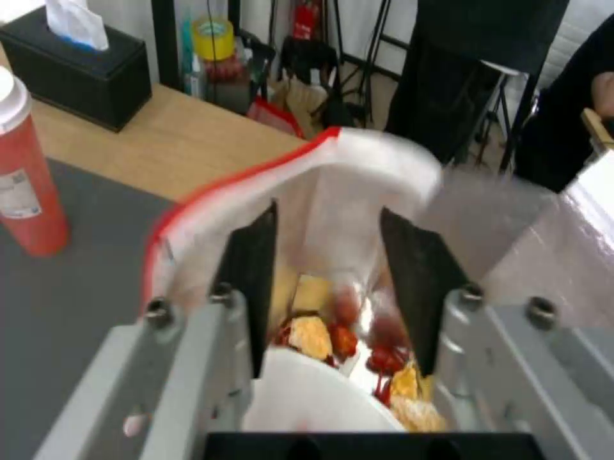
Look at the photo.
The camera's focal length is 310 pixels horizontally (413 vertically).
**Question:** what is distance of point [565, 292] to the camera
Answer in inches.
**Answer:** 10.6 in.

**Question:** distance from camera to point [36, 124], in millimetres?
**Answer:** 570 mm.

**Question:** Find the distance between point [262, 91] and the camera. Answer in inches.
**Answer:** 54.3 in.

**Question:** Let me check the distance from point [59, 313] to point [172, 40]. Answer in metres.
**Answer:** 0.604 m.

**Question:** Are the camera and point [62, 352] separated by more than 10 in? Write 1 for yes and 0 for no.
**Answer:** 1

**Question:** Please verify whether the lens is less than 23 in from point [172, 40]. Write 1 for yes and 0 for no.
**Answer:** 0

